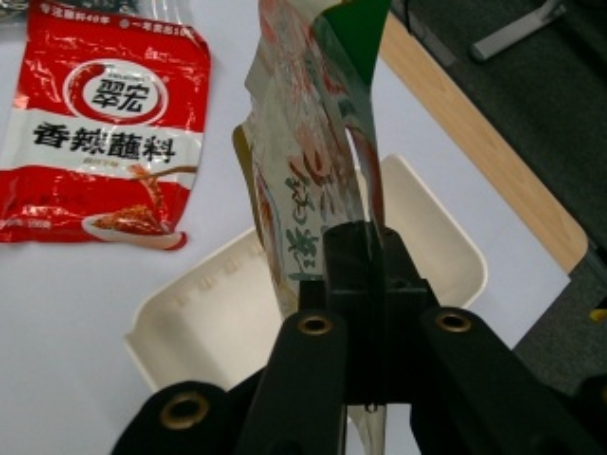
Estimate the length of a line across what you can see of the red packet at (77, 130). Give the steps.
Physical span ≈ 15.8 cm
Endpoints: (10, 119), (200, 152)
Span in pixels = √((200 − 10)² + (152 − 119)²) = 193 px
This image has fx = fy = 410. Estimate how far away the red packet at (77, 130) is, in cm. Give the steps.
Depth = focal length × physical span ÷ span in pixels = 410 × 15.8 ÷ 193 = 33.6 cm
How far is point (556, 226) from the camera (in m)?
0.47
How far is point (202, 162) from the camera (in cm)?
37.7
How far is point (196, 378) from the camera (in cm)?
31.5
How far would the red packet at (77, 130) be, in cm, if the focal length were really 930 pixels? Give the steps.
Depth = focal length × physical span ÷ span in pixels = 930 × 15.8 ÷ 193 = 76.1 cm
